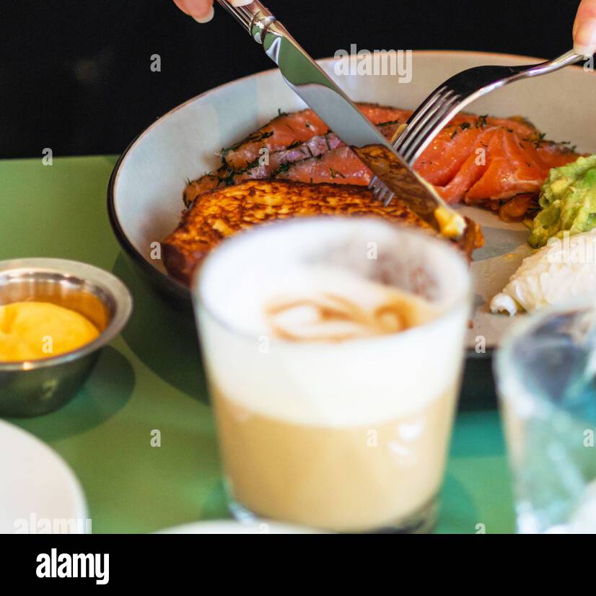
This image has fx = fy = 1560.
Question: Give me the width of the coffee glass at [334, 370], please. Answer in cm.
Answer: roughly 8.6 centimeters

Question: Estimate the milk foam at [331, 364]'s real width, not how big it looks in the image. Answer in cm.
Answer: roughly 7.3 centimeters

Question: Pick the nearer of the silver knife at [335, 104] and the milk foam at [331, 364].
Answer: the milk foam

